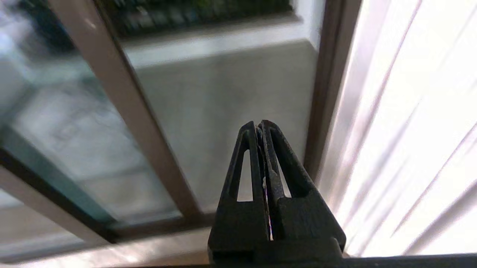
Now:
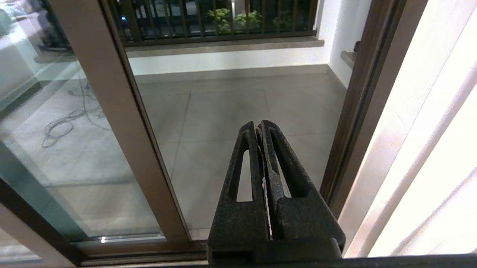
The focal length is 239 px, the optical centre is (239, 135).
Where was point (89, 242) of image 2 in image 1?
[118, 224]
